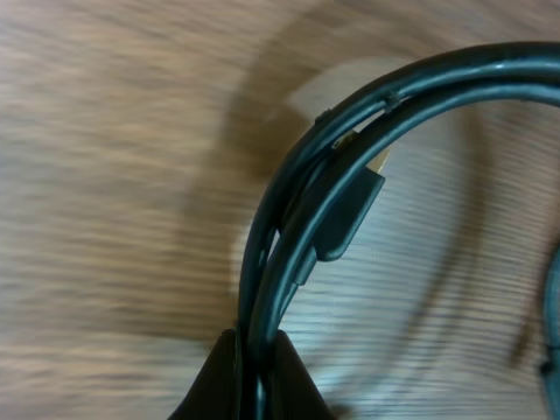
**What's the distance between the metallic-tipped plug at column 354, row 204 and the spot at pixel column 6, row 44?**
Looks like 79 millimetres.

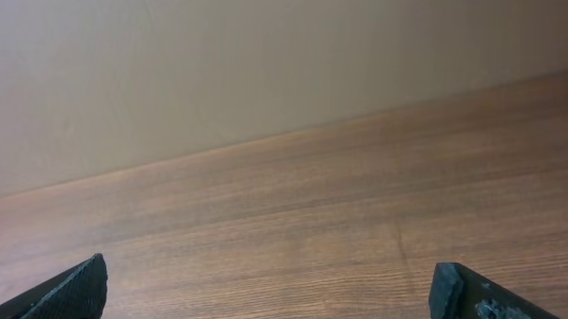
**What's the distance between the spot at pixel column 202, row 100 and the plain beige wall at column 255, row 56?**
Looks like 125 millimetres.

